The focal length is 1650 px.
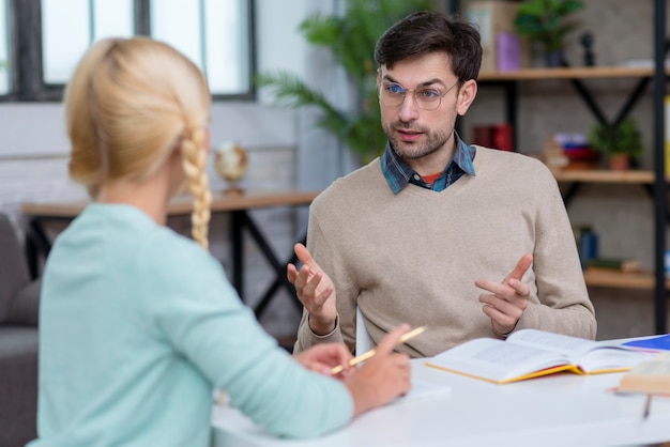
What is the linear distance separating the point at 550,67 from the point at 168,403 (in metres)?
5.15

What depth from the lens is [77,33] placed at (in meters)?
6.87

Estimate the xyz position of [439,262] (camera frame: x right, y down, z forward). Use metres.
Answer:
(0.21, 0.08, 3.36)

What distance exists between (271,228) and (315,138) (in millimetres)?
480

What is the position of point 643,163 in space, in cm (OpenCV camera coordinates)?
(128, -25, 684)

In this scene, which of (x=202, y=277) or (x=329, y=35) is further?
(x=329, y=35)

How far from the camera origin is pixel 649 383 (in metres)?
2.41

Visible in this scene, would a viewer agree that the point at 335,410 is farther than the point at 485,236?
No

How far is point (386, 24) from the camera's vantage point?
24.0 feet

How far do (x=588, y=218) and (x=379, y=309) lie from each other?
3887mm

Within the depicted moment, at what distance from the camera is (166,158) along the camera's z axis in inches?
79.6

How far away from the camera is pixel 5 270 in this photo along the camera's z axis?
5.74m

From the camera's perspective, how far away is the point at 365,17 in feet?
23.7

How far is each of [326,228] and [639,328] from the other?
3759mm

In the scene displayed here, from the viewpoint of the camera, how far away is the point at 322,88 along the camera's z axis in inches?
309

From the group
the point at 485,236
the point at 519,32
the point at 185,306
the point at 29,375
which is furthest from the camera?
the point at 519,32

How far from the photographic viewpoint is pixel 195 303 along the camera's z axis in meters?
1.89

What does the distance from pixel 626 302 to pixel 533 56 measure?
3.88ft

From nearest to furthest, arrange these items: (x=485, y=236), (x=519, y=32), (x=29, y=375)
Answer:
(x=485, y=236) → (x=29, y=375) → (x=519, y=32)

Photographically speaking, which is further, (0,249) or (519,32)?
(519,32)

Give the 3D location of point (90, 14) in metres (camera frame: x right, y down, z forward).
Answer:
(-1.03, -0.88, 6.95)

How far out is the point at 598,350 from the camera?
2774 mm

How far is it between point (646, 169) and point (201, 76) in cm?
496
